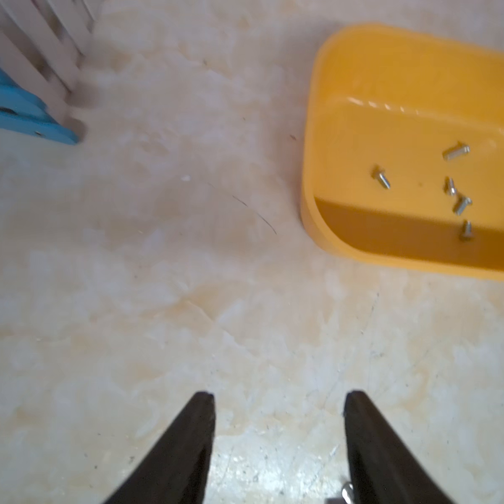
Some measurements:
Prompt: Is it a move to the right to line the TCP up with the box @ (392, 262)?
a. No
b. Yes
Response: b.

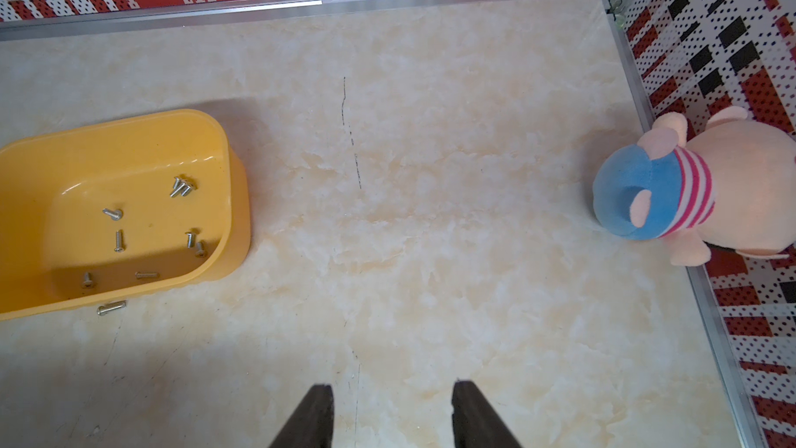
Prompt: Is it a move to the right to line the TCP up with the plush toy @ (701, 185)?
a. Yes
b. No
Response: a.

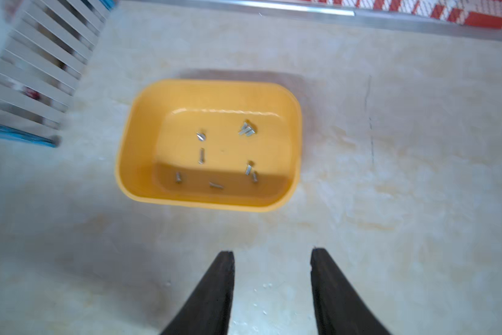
Prompt: Is it a move to the right to line the TCP up with the yellow storage box @ (140, 134)?
a. Yes
b. No
Response: b.

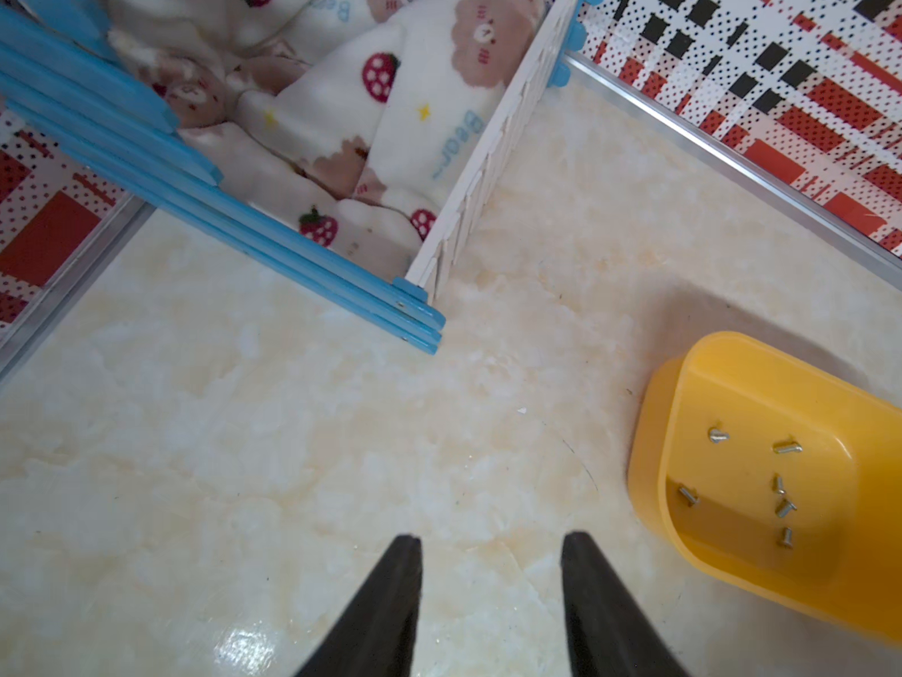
Prompt: Is it a move to the right to line the TCP up with the yellow box @ (895, 534)?
a. No
b. Yes
Response: b.

